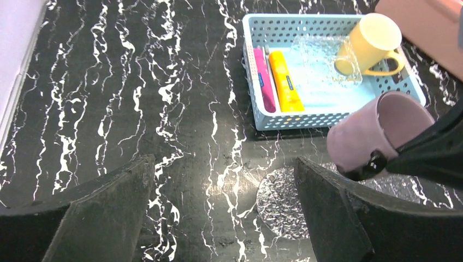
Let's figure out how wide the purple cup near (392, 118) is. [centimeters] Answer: Just about 6.2 cm.
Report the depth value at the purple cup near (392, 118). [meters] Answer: I'd estimate 0.289 m.
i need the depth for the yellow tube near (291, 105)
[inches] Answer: 17.4 in or so.
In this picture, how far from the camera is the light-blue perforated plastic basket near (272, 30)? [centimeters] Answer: It's about 46.4 cm away.
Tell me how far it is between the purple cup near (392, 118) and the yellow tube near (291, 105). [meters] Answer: 0.178 m or so.
